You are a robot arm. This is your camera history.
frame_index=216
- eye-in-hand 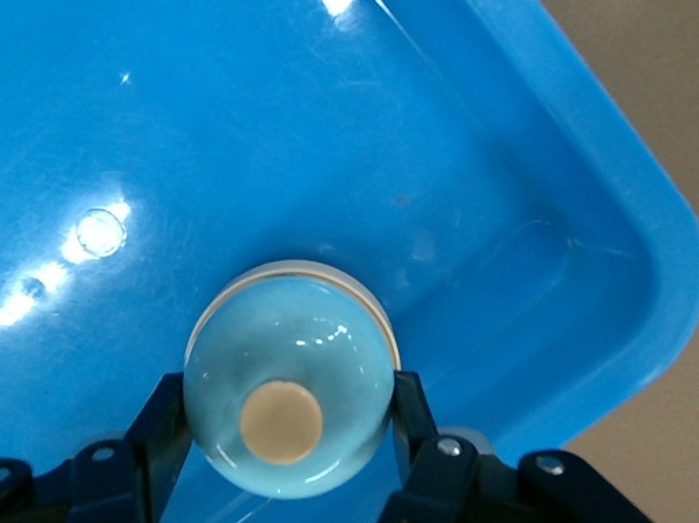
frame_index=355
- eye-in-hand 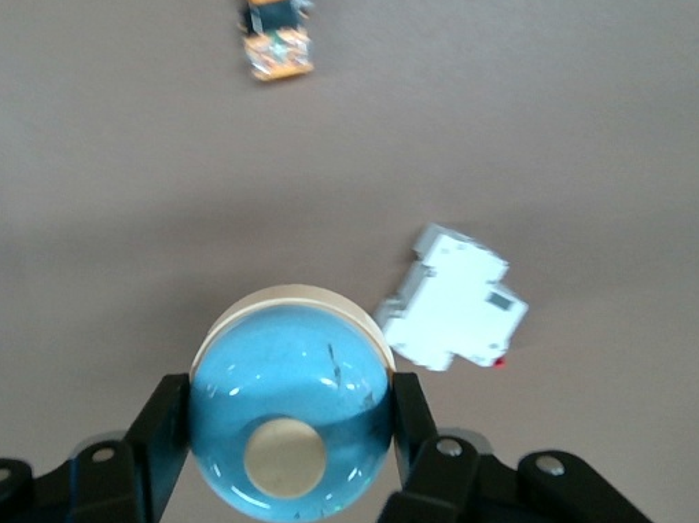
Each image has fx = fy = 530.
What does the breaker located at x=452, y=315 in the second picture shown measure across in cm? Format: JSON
{"estimate_cm": 7}
